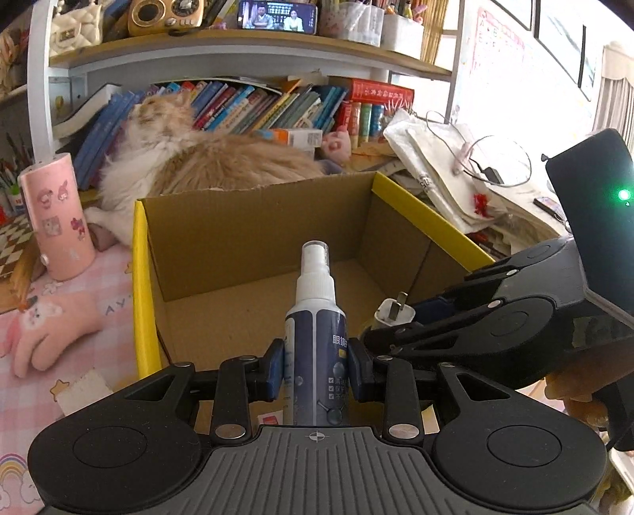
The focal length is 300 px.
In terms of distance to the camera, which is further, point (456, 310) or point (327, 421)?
point (456, 310)

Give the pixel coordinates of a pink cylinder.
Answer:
(58,216)

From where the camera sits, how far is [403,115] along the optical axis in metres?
0.513

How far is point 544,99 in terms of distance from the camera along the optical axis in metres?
1.213

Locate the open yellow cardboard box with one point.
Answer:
(254,245)

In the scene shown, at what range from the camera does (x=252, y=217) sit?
0.850 feet

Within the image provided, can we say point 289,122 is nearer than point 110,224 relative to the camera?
No

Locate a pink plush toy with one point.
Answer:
(52, 329)

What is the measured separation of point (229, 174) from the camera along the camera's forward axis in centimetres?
34.3

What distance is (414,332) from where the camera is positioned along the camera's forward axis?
0.507 ft

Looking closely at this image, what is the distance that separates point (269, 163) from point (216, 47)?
1.152 feet

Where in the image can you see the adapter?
[392,313]

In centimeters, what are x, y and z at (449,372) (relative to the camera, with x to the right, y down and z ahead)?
(4.2, 3.2, 8.5)

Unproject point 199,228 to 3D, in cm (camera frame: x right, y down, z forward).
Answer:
(-10.2, -3.8, 24.0)

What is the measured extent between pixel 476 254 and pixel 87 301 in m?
0.377

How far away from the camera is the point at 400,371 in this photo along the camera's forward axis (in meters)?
0.089

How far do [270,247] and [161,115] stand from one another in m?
0.282

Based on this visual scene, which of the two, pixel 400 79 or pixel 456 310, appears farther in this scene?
pixel 400 79

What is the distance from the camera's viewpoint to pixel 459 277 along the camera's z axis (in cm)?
22.9

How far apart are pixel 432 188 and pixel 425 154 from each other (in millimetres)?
96

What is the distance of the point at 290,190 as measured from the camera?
26.1 cm

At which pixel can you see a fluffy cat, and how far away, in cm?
(206, 158), 36.0 cm
